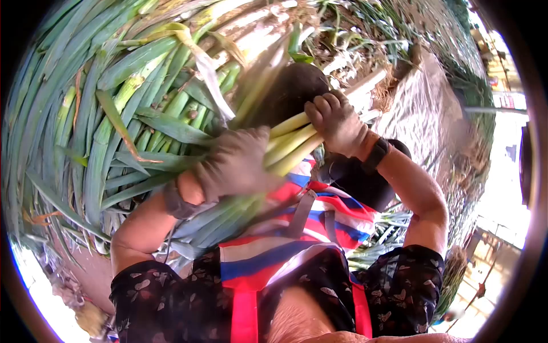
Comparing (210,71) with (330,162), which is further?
(330,162)

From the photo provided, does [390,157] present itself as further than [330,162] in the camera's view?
No

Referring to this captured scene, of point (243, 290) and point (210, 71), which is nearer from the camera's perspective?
point (243, 290)

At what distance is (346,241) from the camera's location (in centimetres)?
35.9

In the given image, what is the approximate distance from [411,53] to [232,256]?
149.7cm

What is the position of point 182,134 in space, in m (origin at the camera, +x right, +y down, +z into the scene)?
(-0.140, -0.054, 0.267)

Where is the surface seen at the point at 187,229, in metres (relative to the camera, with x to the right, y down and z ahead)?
(-0.157, 0.123, 0.306)

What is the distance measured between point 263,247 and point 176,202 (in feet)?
0.459

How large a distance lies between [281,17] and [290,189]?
1.260 ft

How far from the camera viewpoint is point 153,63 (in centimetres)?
18.9

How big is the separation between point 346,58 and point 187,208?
91.0 centimetres

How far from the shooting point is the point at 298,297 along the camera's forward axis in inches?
6.33

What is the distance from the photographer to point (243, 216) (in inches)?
11.98

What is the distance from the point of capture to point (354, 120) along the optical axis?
0.277 m

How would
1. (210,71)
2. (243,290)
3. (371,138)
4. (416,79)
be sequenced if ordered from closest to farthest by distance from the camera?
(243,290), (210,71), (371,138), (416,79)

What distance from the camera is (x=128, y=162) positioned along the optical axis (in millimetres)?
216

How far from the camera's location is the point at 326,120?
0.282 metres

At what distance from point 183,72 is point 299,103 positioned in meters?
0.229

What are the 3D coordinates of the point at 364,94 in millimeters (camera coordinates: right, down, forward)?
(222, -164, 327)

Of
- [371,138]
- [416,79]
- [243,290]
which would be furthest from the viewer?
[416,79]

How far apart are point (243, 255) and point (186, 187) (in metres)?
0.120

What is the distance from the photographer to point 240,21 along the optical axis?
0.254 meters

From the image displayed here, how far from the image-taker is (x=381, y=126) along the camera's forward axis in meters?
0.797
